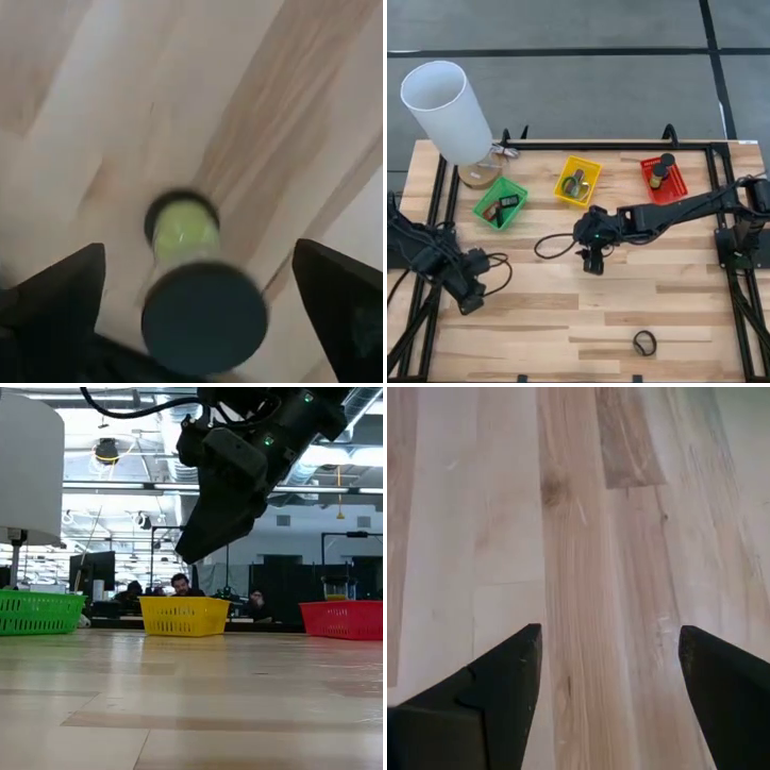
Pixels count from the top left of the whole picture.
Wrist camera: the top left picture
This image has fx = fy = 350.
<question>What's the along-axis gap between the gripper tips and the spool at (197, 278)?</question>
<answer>6mm.</answer>
